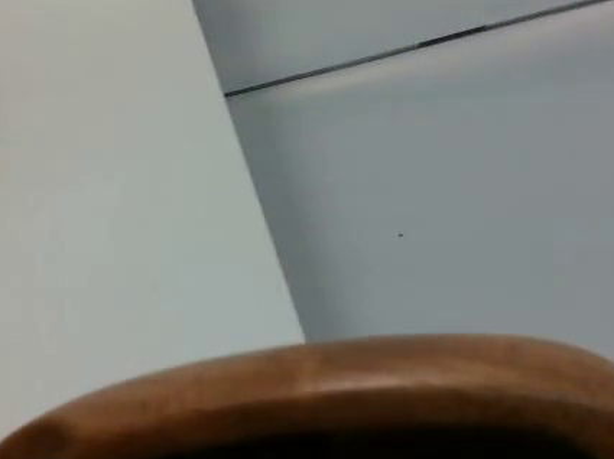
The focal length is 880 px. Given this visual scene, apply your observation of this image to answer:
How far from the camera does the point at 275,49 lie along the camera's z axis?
55.7cm

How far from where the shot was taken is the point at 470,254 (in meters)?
0.542

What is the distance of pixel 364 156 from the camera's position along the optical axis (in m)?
0.553

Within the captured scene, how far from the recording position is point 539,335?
1.778ft

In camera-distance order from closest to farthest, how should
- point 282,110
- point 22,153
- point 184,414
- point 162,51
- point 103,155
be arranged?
point 184,414 < point 22,153 < point 103,155 < point 162,51 < point 282,110

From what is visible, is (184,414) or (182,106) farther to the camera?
(182,106)

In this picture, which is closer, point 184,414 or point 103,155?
point 184,414

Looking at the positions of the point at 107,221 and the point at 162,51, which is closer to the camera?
the point at 107,221

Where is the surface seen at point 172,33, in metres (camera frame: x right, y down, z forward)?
(-0.079, -0.114, 0.526)

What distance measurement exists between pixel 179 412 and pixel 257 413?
0.39 inches

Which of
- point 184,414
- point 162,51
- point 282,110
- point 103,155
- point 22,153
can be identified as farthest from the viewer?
point 282,110

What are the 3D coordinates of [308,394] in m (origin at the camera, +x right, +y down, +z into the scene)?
(0.000, 0.020, 0.107)

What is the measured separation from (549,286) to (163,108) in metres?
0.249

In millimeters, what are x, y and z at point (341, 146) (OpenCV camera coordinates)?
(22, -52, 559)

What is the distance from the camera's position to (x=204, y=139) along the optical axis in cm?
53.9

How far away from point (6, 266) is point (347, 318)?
0.262 meters

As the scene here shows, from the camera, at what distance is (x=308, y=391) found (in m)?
0.107

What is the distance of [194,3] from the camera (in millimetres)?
575

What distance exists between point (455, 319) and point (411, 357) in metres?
0.464

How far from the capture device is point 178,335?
50.3 cm

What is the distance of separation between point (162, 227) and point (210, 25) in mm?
149

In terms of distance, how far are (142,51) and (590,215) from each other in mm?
268

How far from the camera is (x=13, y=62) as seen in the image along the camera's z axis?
0.434 m
